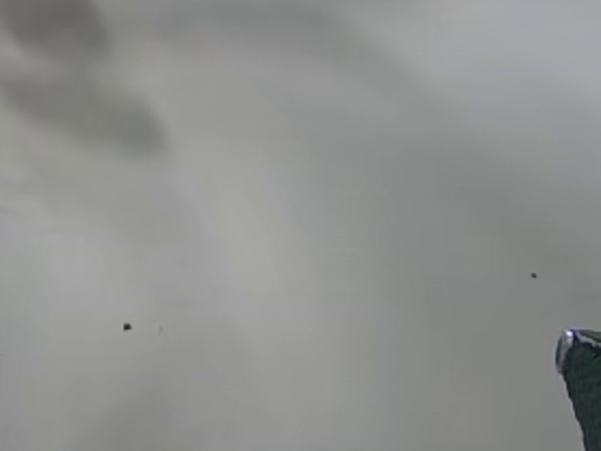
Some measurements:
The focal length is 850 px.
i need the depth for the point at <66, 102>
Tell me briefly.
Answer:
About 225 millimetres from the camera.
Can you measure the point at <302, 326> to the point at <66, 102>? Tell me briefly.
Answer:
approx 105 millimetres
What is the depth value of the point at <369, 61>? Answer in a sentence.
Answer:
I'd say 234 millimetres.
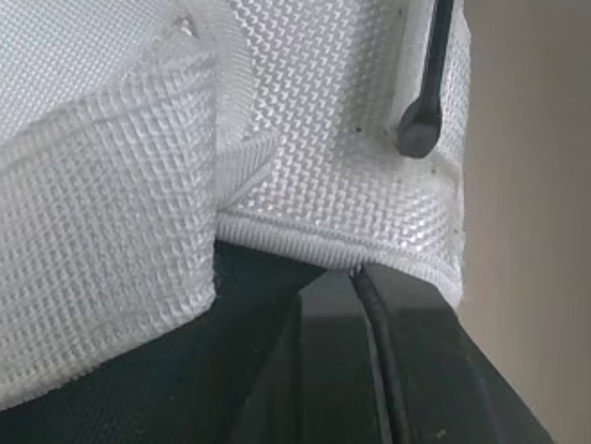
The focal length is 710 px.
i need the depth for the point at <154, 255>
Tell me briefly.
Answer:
About 70 millimetres from the camera.
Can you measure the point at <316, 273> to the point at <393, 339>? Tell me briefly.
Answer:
approx 30 millimetres
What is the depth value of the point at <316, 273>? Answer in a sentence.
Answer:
I'd say 100 millimetres.
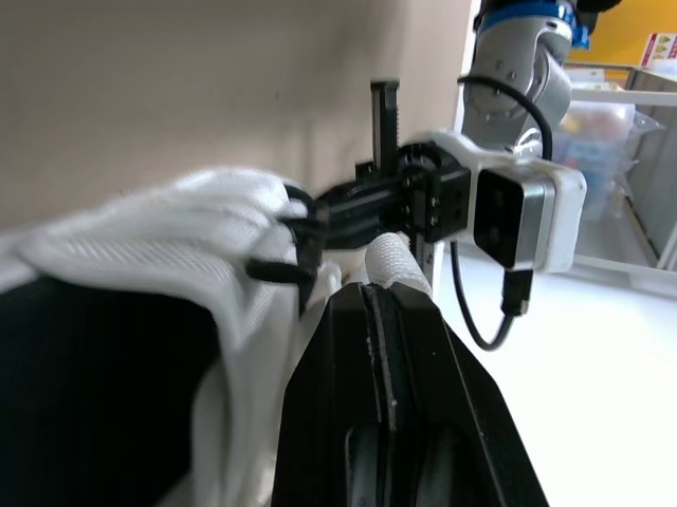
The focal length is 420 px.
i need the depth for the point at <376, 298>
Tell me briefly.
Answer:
About 80 millimetres from the camera.
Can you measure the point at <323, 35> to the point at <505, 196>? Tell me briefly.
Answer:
approx 129 millimetres
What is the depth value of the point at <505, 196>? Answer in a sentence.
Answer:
I'd say 178 millimetres.
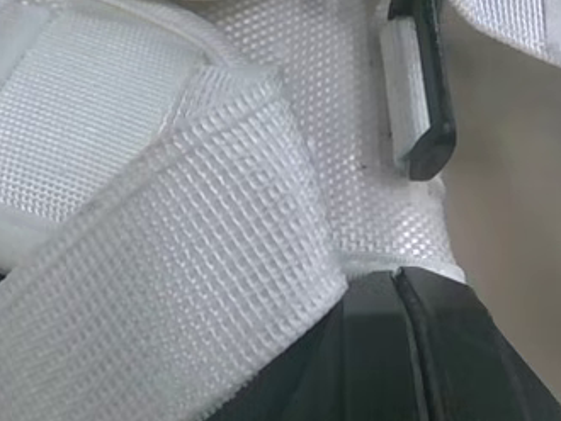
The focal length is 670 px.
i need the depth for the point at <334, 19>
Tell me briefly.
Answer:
About 117 millimetres from the camera.
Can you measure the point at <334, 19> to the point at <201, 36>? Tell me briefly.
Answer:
approx 24 millimetres
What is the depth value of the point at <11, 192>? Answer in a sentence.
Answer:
I'd say 92 millimetres.
